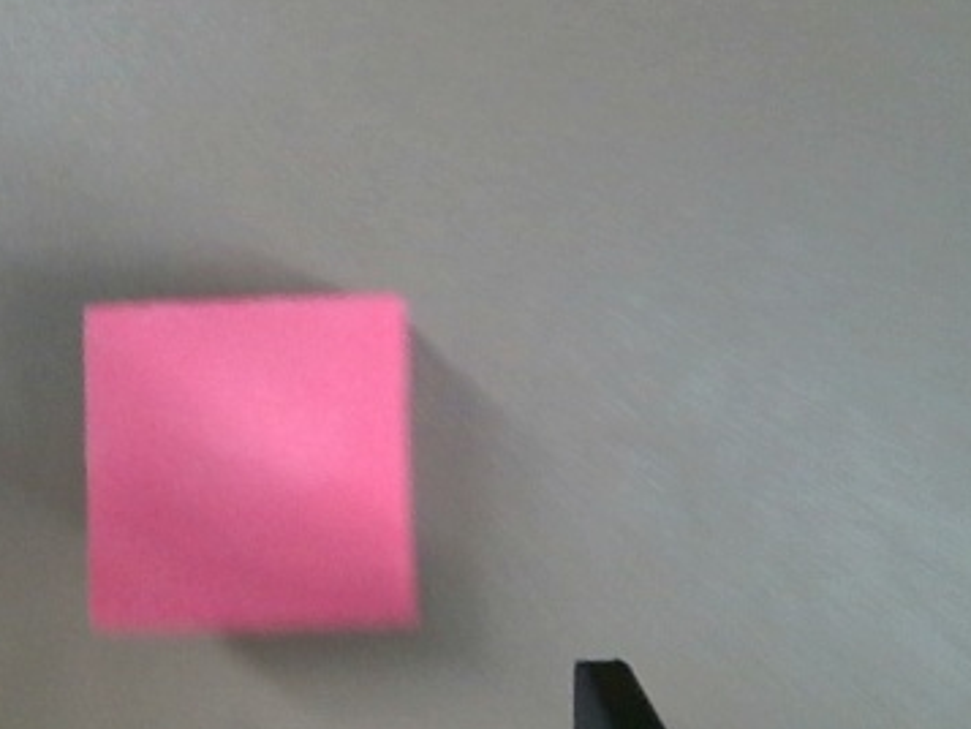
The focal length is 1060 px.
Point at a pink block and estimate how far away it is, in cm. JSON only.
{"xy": [248, 417], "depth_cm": 19.6}
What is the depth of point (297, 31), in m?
0.26
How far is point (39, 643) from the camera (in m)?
0.25
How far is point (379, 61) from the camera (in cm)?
25.6
